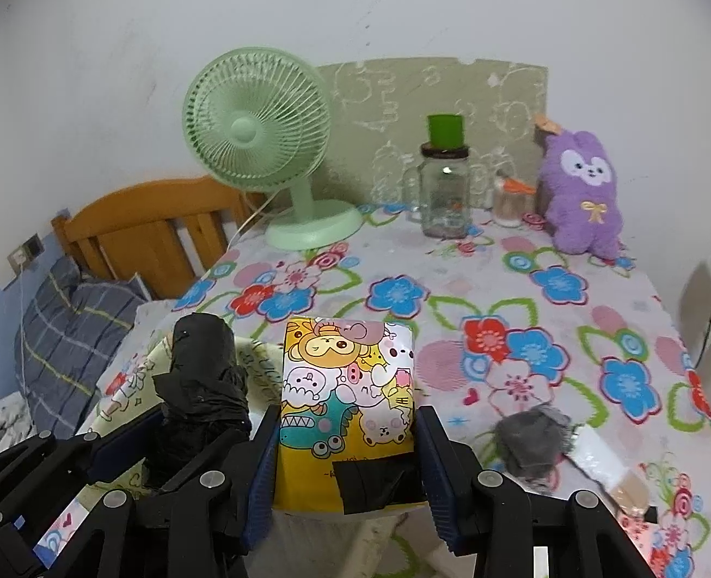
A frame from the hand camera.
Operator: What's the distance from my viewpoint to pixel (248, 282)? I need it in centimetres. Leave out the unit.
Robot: 47.1
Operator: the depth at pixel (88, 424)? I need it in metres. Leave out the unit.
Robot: 0.275
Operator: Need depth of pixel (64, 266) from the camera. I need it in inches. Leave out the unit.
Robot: 35.5
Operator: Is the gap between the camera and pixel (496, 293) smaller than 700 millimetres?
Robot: Yes.
